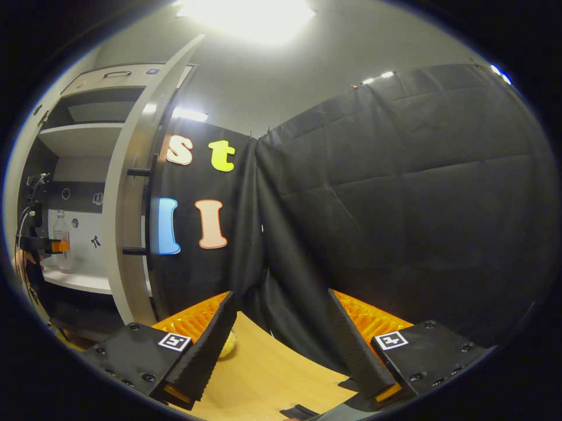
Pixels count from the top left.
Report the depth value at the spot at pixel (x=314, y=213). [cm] 87.5
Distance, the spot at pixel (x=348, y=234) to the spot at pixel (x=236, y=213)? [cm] 68.3
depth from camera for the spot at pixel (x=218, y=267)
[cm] 95.2
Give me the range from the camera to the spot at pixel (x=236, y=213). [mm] 1124
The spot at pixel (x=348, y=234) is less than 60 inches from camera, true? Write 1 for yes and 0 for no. 1
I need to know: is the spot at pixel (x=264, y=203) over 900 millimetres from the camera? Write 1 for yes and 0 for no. 1
